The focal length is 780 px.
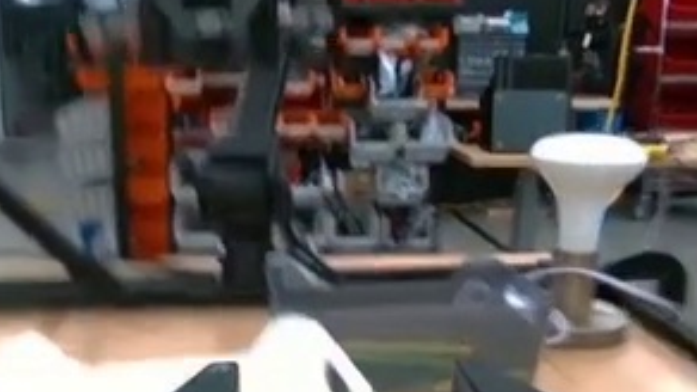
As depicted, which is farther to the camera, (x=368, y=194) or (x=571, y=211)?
(x=368, y=194)

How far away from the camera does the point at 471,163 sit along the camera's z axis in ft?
7.70

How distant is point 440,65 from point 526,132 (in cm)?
32.3

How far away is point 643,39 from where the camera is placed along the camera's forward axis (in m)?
3.87

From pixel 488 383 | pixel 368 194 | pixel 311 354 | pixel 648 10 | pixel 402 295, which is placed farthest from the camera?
pixel 648 10

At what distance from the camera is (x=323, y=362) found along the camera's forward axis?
453mm

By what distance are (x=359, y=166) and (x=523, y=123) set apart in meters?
0.51

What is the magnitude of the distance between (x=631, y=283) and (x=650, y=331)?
7.4cm

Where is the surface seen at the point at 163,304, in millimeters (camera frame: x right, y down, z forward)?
(-183, 107, 741)

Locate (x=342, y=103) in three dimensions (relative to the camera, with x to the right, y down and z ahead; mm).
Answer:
(-25, -270, 2340)

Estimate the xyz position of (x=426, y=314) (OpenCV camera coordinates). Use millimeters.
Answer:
(53, 83, 543)

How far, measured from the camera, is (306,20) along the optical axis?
0.54 m

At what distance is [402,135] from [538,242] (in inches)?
28.50

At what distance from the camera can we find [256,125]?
0.71 metres

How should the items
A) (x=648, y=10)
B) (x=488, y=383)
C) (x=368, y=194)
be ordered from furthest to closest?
(x=648, y=10), (x=368, y=194), (x=488, y=383)

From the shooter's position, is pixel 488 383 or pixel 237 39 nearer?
pixel 488 383

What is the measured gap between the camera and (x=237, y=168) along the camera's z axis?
71.6cm

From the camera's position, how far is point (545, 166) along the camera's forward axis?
67.1 centimetres

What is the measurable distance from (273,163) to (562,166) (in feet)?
0.85

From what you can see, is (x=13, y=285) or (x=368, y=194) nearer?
(x=13, y=285)

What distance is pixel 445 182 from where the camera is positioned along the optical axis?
262.8 centimetres

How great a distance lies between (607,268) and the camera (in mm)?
756

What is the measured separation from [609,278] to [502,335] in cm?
20.5
